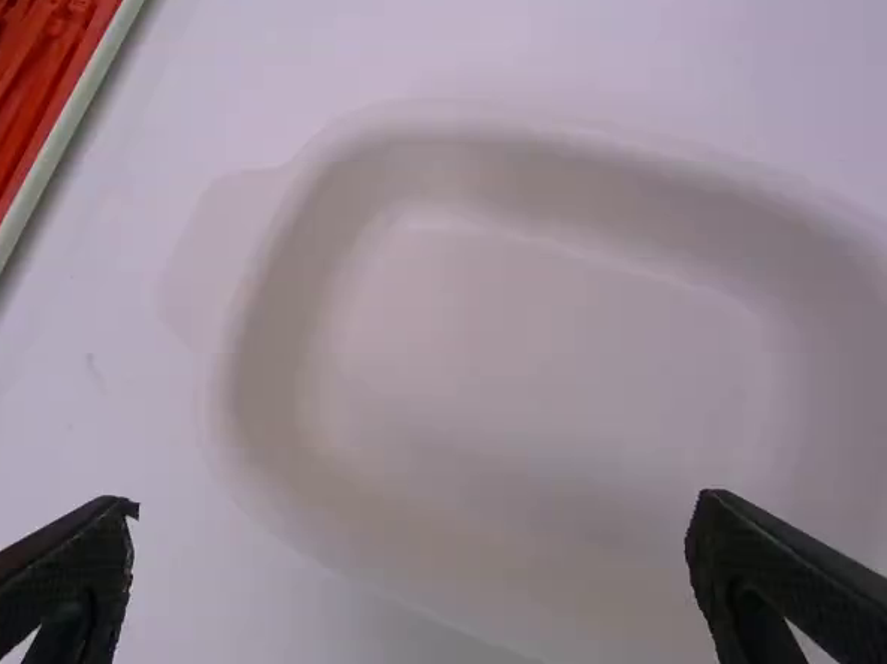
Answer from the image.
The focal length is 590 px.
The fingertips will meet the white dish near (558, 135) after a gripper-frame move of 4.6 centimetres to the right, 4.2 centimetres up and 12.2 centimetres forward.
